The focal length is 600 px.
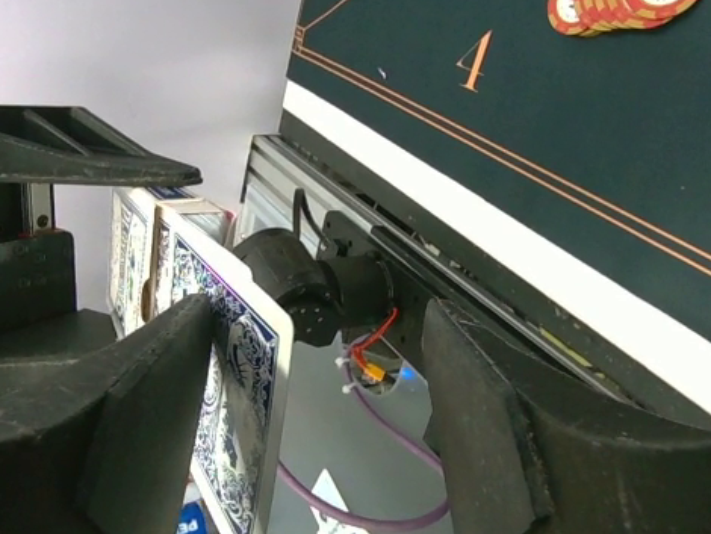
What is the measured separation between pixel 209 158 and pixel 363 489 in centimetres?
41.2

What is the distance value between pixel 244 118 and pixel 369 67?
0.730 ft

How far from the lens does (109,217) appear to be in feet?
2.20

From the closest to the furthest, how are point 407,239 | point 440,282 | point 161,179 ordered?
point 161,179 → point 440,282 → point 407,239

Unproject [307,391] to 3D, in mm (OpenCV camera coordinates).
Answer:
(-53, 136, 666)

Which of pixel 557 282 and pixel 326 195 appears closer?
pixel 557 282

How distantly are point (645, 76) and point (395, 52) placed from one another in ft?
0.75

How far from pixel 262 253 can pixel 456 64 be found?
8.19 inches

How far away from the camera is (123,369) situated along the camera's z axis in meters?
0.09

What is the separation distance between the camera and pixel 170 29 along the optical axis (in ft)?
1.99

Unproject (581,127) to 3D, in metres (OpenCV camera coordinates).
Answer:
(0.141, -0.087, 0.373)

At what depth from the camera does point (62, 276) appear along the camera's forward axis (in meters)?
0.26

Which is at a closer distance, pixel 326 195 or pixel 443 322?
pixel 443 322

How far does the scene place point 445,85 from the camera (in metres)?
0.46

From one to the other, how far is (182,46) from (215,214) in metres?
0.51

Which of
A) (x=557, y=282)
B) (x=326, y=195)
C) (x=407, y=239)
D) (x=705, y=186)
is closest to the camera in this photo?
(x=705, y=186)

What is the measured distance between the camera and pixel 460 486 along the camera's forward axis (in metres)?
0.11

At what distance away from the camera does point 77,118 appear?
9.69 inches

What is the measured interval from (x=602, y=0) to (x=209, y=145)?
0.49 meters

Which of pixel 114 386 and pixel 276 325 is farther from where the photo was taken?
pixel 276 325

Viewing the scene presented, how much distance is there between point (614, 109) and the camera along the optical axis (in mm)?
353

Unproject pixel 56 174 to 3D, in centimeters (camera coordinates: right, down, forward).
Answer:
(-10.6, -3.3, 20.5)

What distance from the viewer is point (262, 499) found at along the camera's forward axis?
0.417 feet
